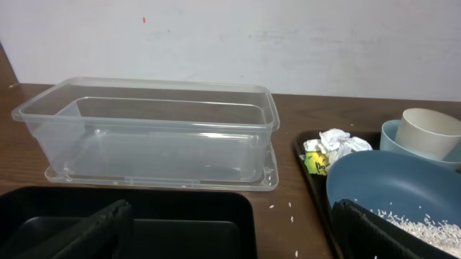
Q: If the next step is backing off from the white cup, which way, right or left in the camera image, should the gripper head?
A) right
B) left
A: B) left
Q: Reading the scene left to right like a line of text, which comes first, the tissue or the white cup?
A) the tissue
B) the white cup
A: A) the tissue
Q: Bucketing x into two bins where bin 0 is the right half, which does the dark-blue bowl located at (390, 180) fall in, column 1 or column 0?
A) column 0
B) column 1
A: A) column 0
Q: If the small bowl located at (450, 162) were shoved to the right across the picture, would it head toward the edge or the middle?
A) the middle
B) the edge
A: B) the edge
